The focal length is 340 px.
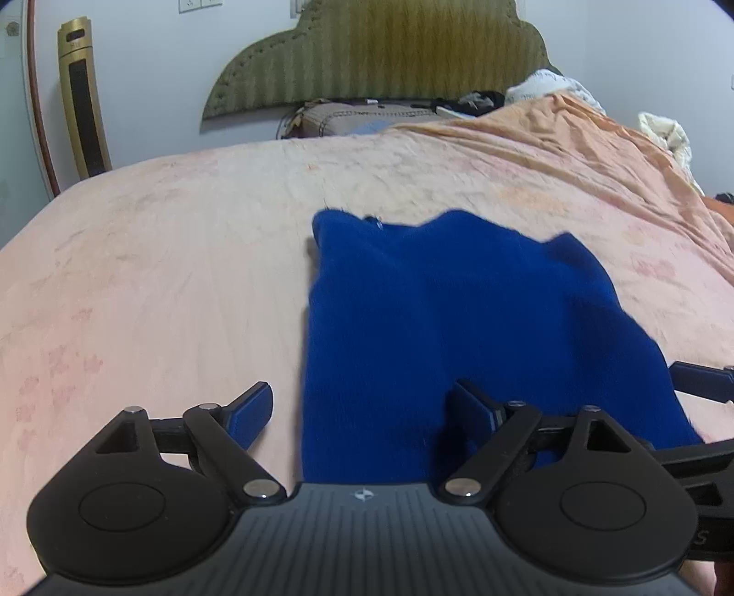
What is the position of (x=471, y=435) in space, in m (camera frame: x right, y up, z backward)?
(0.040, -0.048, -0.116)

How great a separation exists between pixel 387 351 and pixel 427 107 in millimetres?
1351

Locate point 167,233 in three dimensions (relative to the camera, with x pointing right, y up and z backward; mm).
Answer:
(-211, 78, -321)

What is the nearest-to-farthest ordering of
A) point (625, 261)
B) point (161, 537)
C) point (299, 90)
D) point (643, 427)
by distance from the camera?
1. point (161, 537)
2. point (643, 427)
3. point (625, 261)
4. point (299, 90)

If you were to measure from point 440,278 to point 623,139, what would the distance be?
2.406 ft

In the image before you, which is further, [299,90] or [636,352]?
[299,90]

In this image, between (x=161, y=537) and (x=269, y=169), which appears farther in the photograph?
(x=269, y=169)

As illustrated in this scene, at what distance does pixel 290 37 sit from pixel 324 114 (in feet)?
1.363

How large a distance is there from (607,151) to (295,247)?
69.0cm

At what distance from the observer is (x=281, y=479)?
14.3 cm

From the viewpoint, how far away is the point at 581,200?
1.338 ft

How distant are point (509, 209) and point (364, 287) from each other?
0.860 feet

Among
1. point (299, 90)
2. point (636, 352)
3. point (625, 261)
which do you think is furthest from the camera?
point (299, 90)

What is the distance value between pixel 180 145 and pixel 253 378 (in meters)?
1.347

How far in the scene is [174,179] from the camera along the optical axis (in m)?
0.457

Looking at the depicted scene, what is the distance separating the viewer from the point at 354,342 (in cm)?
17.1

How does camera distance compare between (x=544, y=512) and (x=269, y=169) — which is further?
(x=269, y=169)

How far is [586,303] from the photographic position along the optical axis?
18.7 centimetres

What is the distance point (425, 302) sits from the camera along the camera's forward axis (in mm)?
199

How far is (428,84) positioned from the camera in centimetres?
131.7

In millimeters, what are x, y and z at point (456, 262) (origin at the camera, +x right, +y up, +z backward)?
(65, 30, -234)

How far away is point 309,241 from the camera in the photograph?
305 millimetres

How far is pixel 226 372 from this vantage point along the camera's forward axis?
0.191 m
